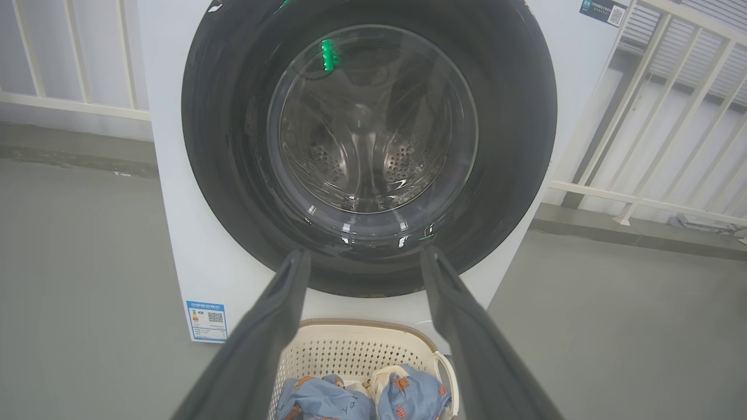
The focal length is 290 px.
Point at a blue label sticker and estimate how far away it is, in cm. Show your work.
Location: (206, 312)
Edges: (190, 321), (225, 321)
Size in pixels = 225 - 190 = 35 px
Real size: about 6.9 cm
Depth = focal length * real size / size in pixels = 290 * 6.9 / 35 = 57.2 cm
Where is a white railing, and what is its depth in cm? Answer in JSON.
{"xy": [576, 188], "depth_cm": 153.0}
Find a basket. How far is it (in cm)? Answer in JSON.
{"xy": [346, 347], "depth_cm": 57.1}
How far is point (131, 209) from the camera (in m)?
0.99
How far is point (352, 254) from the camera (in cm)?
47.4
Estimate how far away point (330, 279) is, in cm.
47.9
